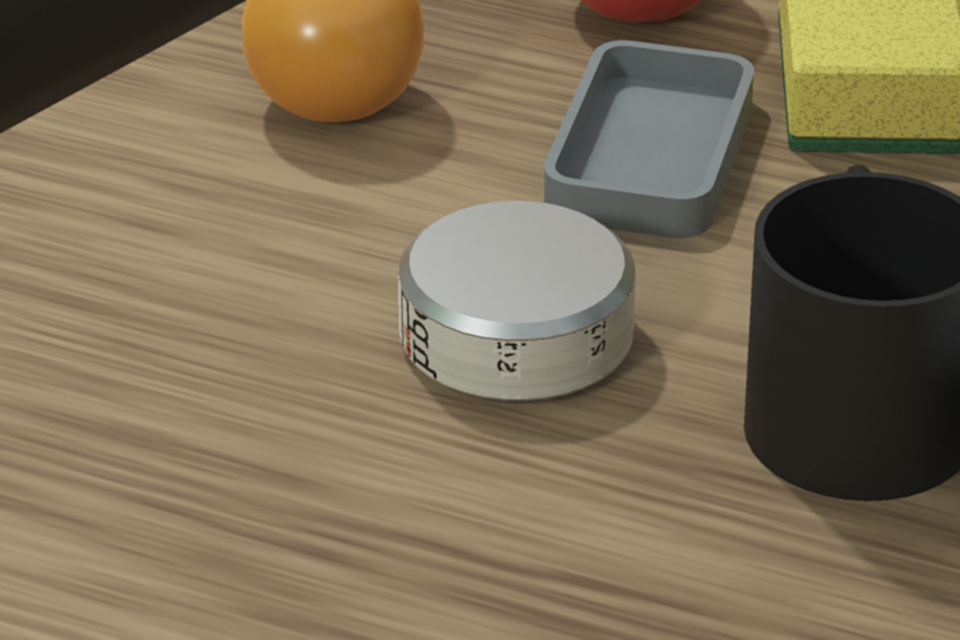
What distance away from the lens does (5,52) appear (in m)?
0.61

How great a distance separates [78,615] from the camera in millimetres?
1093

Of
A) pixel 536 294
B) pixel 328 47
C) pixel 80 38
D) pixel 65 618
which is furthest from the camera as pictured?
pixel 328 47

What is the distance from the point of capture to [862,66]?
1297 mm

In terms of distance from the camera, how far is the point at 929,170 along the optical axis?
130.8 centimetres

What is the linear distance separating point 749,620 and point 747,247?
0.707 feet

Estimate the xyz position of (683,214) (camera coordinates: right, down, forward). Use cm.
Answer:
(7.7, -4.0, 126.4)

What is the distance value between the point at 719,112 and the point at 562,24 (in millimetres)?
96

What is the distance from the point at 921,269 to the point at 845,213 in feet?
0.11

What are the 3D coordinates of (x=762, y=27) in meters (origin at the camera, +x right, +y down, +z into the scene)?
(0.118, -0.122, 1.397)

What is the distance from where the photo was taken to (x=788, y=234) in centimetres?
115.7

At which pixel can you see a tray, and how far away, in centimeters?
(651, 137), 132.2 centimeters

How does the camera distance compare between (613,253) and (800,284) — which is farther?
(613,253)

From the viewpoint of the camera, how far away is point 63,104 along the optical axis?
1349mm

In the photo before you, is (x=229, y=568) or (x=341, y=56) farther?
(x=341, y=56)

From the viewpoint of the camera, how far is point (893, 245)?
1170 mm

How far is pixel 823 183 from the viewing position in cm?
115.4

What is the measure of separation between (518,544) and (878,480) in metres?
0.12

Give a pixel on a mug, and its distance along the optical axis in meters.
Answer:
(851, 359), 1.107 meters
